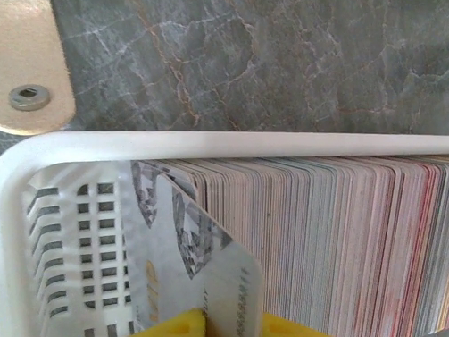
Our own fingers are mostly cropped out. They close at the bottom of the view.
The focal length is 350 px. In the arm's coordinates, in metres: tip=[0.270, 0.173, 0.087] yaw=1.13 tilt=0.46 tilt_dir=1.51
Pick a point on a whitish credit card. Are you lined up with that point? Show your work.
Whitish credit card: at (201, 262)
Spot straight below the gripper: (163, 233)
Offset right in the picture ~ -0.008 m (as if seen from straight overhead; perspective puts the point's pixel right of the landing spot)
Offset up in the picture ~ 0.022 m (as if seen from straight overhead; perspective puts the point's pixel below the landing spot)
Picture right, in the arm's axes = (cos(yaw), sin(yaw)) = (cos(1.13), sin(1.13)) = (0.427, 0.904)
Picture up, in the arm's axes = (-sin(yaw), cos(yaw)) = (-0.904, 0.427)
Move = offset right * picture right + offset up * picture up = -0.008 * (0.427, 0.904) + 0.022 * (-0.904, 0.427) = (-0.023, 0.002) m
New position = tip + move = (0.270, 0.173) + (-0.023, 0.002) = (0.247, 0.175) m
Distance to move = sqrt((-0.023)**2 + 0.002**2) = 0.023 m
Lined up (within 0.02 m)? 0.023 >= 0.02, so no
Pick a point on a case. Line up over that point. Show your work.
Case: at (4, 253)
Spot straight below the gripper: (163, 233)
Offset right in the picture ~ -0.053 m
Offset up in the picture ~ 0.019 m (as if seen from straight overhead; perspective puts the point's pixel below the landing spot)
Picture right, in the arm's axes = (cos(yaw), sin(yaw)) = (cos(1.13), sin(1.13)) = (0.427, 0.904)
Picture up, in the arm's axes = (-sin(yaw), cos(yaw)) = (-0.904, 0.427)
Move = offset right * picture right + offset up * picture up = -0.053 * (0.427, 0.904) + 0.019 * (-0.904, 0.427) = (-0.040, -0.040) m
New position = tip + move = (0.270, 0.173) + (-0.040, -0.040) = (0.230, 0.133) m
Distance to move = sqrt((-0.040)**2 + (-0.040)**2) = 0.057 m
Lined up before the move (within 0.02 m)? 0.057 >= 0.02, so no
